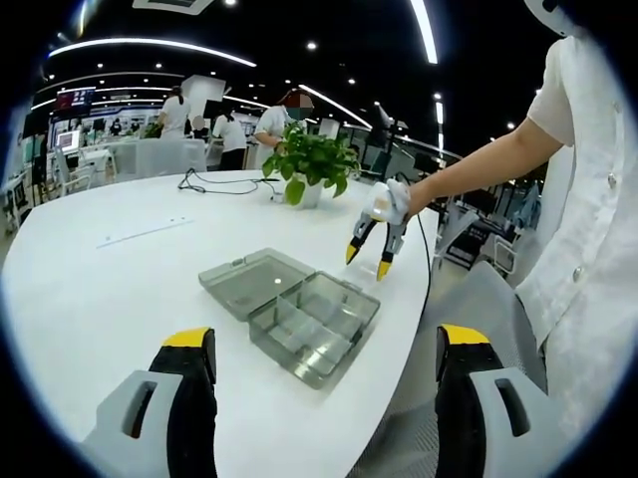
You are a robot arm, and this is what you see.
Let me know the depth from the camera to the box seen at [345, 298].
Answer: That's 32.9 cm.
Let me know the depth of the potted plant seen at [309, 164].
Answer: That's 69.2 cm.
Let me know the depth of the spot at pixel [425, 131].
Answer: That's 459.7 cm.
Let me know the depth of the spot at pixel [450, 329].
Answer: That's 9.3 cm.
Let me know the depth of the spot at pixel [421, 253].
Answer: That's 66.2 cm.
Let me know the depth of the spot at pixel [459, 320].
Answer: That's 26.9 cm.
